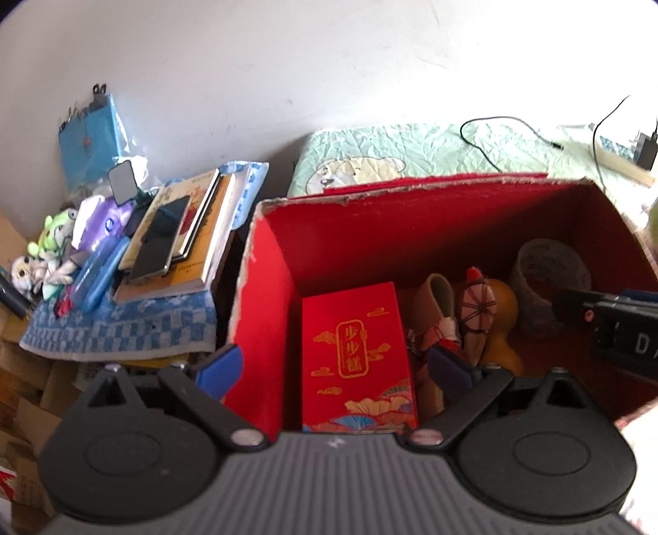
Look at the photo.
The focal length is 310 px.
Distance of the spot at [179, 306] from camera < 16cm? Return JSON.
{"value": false}

closest to cam between the spot at [426, 72] and the spot at [362, 9]? Return JSON.
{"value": "spot at [362, 9]"}

Who's farther from the camera here, the spot at [475, 77] or the spot at [496, 207]? Return JSON.
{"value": "spot at [475, 77]"}

So how far away from us is the spot at [372, 70] in this picture in centimeters? Return JSON.
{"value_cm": 47.4}

